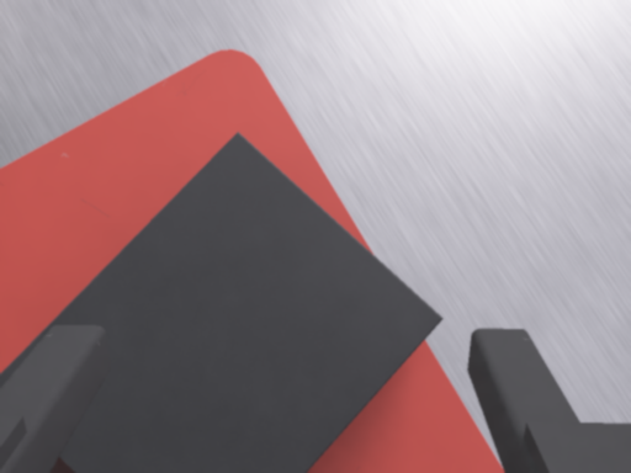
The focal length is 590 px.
* **further back: the box at 237,330 or the spot at 582,384:** the spot at 582,384
* **depth of the spot at 176,92:** 27.5 centimetres
* **viewer distance to the spot at 472,435:** 25.4 centimetres
* **distance the spot at 176,92 to the box at 237,330:** 12.4 centimetres
